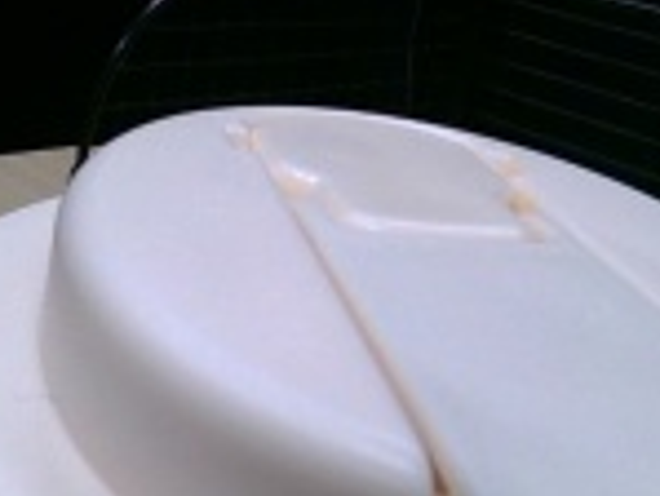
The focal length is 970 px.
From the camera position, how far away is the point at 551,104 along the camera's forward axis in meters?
1.677

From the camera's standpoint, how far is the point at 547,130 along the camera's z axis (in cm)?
171.8

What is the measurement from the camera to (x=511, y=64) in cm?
169.3

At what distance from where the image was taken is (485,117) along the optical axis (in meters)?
1.744

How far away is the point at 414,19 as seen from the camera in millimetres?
1657

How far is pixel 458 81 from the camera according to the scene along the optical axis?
5.699ft

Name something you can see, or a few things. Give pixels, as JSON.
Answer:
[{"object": "lid", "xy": [449, 462]}]

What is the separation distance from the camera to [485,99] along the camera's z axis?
5.683 ft
